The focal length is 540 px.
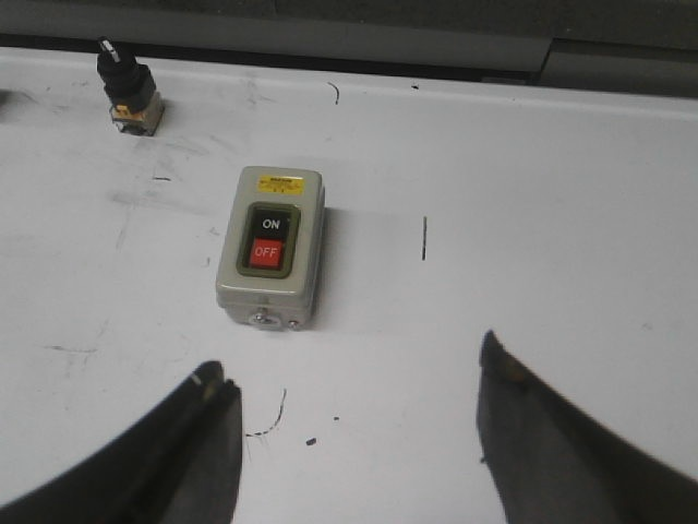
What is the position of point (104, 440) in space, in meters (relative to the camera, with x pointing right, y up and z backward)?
(-0.142, -0.112, -0.319)

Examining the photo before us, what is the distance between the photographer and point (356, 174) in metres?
0.422

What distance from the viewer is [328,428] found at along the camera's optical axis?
12.70 inches

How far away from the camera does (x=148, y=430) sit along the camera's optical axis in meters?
0.084

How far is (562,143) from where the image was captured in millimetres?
439

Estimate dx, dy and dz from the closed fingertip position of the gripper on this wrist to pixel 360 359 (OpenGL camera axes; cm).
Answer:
(0.6, -3.9, -22.8)

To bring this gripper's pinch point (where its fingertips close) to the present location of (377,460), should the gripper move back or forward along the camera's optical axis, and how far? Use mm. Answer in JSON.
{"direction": "forward", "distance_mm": 197}

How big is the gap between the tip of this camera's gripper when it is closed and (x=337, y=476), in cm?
21.7

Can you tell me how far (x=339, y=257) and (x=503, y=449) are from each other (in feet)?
0.941

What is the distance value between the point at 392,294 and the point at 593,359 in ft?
0.442

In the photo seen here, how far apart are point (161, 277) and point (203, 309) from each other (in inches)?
1.57

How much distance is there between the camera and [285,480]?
30.8 cm

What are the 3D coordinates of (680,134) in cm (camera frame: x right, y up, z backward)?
(27.5, 9.4, -44.5)

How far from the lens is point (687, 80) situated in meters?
0.456

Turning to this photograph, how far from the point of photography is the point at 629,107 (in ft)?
1.504

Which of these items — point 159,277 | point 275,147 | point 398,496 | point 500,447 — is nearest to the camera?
point 500,447

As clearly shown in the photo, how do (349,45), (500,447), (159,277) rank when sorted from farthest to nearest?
(349,45), (159,277), (500,447)

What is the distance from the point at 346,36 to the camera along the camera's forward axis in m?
0.458

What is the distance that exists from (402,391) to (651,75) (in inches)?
13.60

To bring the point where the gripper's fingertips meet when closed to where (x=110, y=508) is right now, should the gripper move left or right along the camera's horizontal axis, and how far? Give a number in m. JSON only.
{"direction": "left", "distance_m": 0.031}

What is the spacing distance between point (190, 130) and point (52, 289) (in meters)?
0.162

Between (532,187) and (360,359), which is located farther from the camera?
(532,187)

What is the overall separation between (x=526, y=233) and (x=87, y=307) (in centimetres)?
31.1

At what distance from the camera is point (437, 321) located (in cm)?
35.9

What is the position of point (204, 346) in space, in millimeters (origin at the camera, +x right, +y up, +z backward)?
(-91, -63, -348)

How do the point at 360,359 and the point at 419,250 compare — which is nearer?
the point at 360,359
